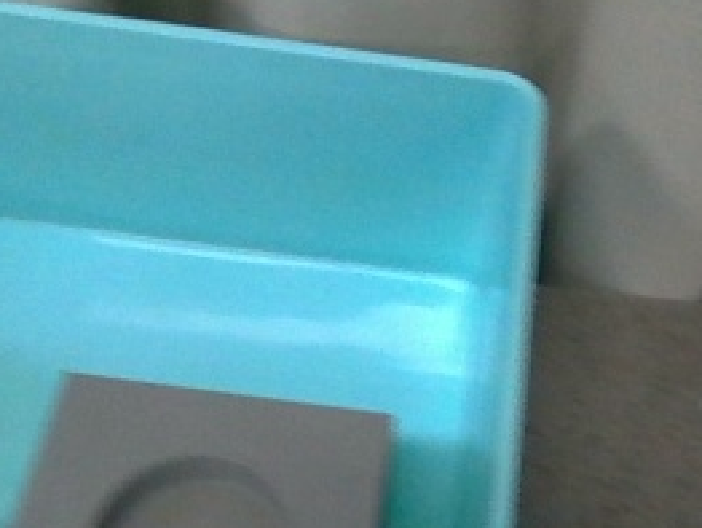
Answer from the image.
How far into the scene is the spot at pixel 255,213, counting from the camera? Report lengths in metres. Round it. 0.41 m
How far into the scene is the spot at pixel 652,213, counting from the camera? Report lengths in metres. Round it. 0.39 m
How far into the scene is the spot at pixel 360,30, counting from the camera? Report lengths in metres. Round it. 0.36 m
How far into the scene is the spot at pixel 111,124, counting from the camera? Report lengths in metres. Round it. 0.38 m
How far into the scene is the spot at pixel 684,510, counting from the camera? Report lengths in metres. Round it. 0.36 m
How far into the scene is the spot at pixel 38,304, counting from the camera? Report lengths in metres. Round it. 0.41 m
